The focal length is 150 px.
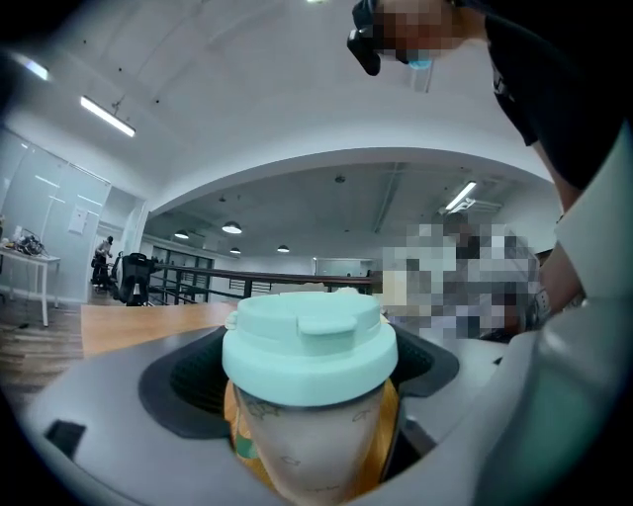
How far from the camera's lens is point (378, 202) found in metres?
3.928

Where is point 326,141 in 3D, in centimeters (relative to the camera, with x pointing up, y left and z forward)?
(113.9, -13.5, 131.2)

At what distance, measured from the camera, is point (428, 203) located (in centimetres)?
351.8

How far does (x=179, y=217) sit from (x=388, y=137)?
661.6 centimetres

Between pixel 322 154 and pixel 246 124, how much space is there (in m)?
1.592

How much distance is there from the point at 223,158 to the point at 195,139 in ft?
5.546

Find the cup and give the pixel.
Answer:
[311,394]

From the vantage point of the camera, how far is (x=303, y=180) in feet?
11.064

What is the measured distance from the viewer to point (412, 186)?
308.3 cm

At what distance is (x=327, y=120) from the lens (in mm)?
1382

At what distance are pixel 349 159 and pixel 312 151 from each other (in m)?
0.383

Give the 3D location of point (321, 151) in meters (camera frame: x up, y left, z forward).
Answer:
(0.995, -0.081, 1.294)

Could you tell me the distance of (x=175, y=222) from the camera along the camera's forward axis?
4293 millimetres

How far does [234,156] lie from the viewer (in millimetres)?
1653

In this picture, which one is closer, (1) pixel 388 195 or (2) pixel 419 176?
(2) pixel 419 176

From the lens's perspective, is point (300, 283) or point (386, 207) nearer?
point (300, 283)

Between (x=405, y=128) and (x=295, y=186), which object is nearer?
(x=405, y=128)

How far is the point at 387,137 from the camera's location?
115.4 centimetres
